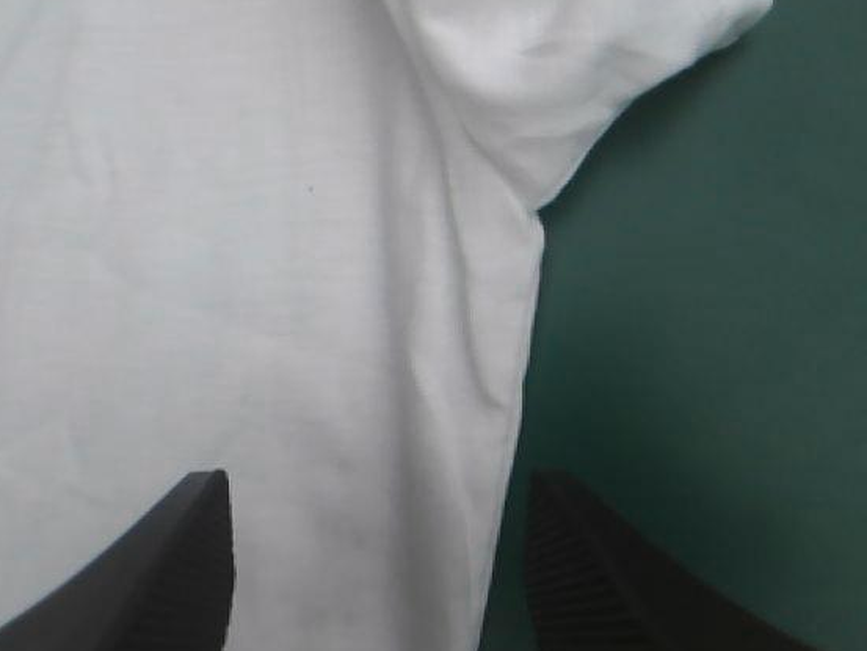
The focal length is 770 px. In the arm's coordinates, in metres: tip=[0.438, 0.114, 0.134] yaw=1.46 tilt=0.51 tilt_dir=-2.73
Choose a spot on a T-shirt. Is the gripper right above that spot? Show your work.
T-shirt: at (188, 226)
Spot straight below the gripper: (430, 485)
Gap right in the image: about -0.062 m
Gap up in the image: about 0.060 m
Image right, in the arm's axes = (cos(yaw), sin(yaw)) = (cos(1.46), sin(1.46)) = (0.111, 0.994)
Image up, in the arm's axes = (-sin(yaw), cos(yaw)) = (-0.994, 0.111)
Move = gap right * image right + gap up * image up = -0.062 * (0.111, 0.994) + 0.060 * (-0.994, 0.111) = (-0.067, -0.055) m
Target = tip + move = (0.438, 0.114) + (-0.067, -0.055) = (0.371, 0.059) m
Length of the move = sqrt((-0.067)^2 + (-0.055)^2) = 0.087 m
Lined up (within 0.02 m)? 0.087 >= 0.02, so no
